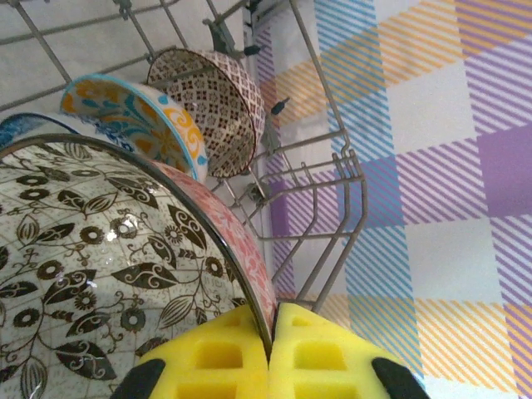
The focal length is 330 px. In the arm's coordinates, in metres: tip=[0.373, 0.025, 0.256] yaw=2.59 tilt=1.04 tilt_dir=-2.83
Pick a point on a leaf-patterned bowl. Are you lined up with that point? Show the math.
Leaf-patterned bowl: at (115, 265)
Spot straight below the gripper: (138, 311)
Offset right in the image: about -0.011 m
Offset up in the image: about 0.019 m
Image right, in the arm's axes = (cos(yaw), sin(yaw)) = (cos(2.59), sin(2.59)) = (-0.852, 0.524)
Image up, in the arm's axes = (-sin(yaw), cos(yaw)) = (-0.524, -0.852)
Move = offset right * image right + offset up * image up = -0.011 * (-0.852, 0.524) + 0.019 * (-0.524, -0.852) = (-0.001, -0.022) m
New position = tip + move = (0.373, 0.025) + (-0.001, -0.022) = (0.372, 0.003) m
Distance to move = sqrt((-0.001)^2 + (-0.022)^2) = 0.022 m
Lined up (within 0.02 m)? 0.022 >= 0.02, so no
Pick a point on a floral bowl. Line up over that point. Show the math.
Floral bowl: at (161, 116)
Spot straight below the gripper: (138, 311)
Offset right in the image: about 0.013 m
Offset up in the image: about 0.107 m
Image right, in the arm's axes = (cos(yaw), sin(yaw)) = (cos(2.59), sin(2.59)) = (-0.852, 0.524)
Image up, in the arm's axes = (-sin(yaw), cos(yaw)) = (-0.524, -0.852)
Move = offset right * image right + offset up * image up = 0.013 * (-0.852, 0.524) + 0.107 * (-0.524, -0.852) = (-0.067, -0.084) m
New position = tip + move = (0.373, 0.025) + (-0.067, -0.084) = (0.306, -0.059) m
Distance to move = sqrt((-0.067)^2 + (-0.084)^2) = 0.107 m
Already lined up (within 0.02 m)? 0.107 >= 0.02, so no
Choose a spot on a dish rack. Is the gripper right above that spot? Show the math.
Dish rack: at (252, 199)
Spot straight below the gripper: (138, 311)
Offset right in the image: about 0.229 m
Offset up in the image: about 0.123 m
Image right, in the arm's axes = (cos(yaw), sin(yaw)) = (cos(2.59), sin(2.59)) = (-0.852, 0.524)
Image up, in the arm's axes = (-sin(yaw), cos(yaw)) = (-0.524, -0.852)
Move = offset right * image right + offset up * image up = 0.229 * (-0.852, 0.524) + 0.123 * (-0.524, -0.852) = (-0.260, 0.015) m
New position = tip + move = (0.373, 0.025) + (-0.260, 0.015) = (0.113, 0.040) m
Distance to move = sqrt((-0.260)^2 + 0.015^2) = 0.260 m
Lined up (within 0.02 m)? 0.260 >= 0.02, so no
